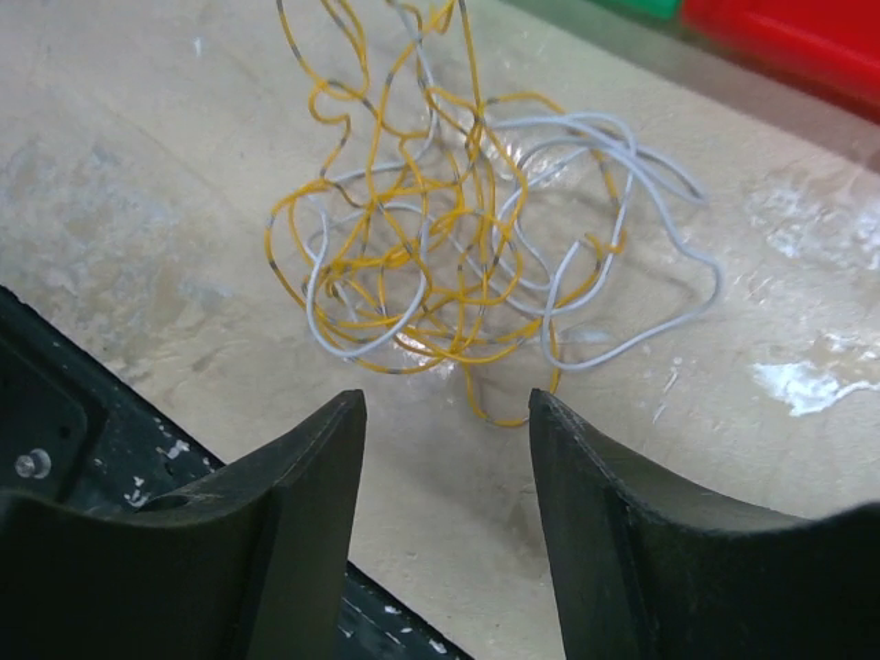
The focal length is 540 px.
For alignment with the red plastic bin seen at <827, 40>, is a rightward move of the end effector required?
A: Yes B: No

A

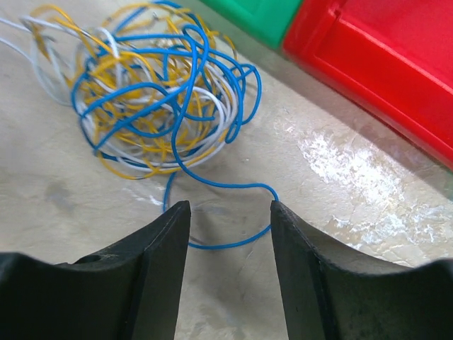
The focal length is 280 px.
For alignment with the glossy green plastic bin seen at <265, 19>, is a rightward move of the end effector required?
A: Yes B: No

A

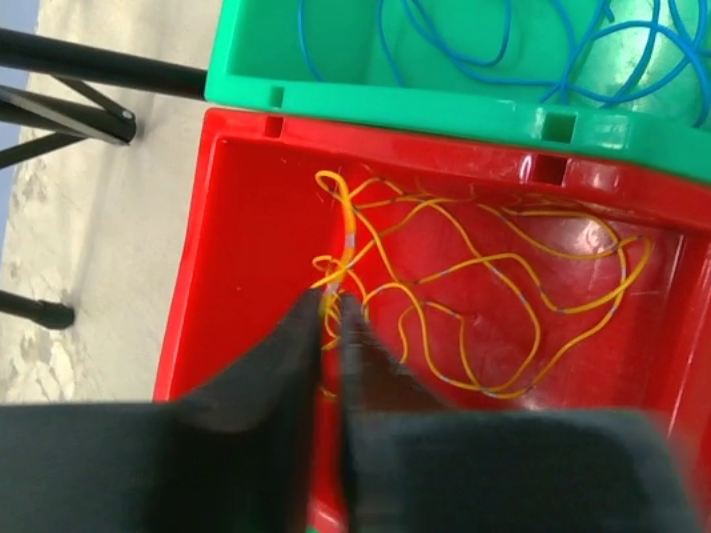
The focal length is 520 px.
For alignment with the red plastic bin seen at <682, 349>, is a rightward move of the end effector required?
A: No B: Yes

B

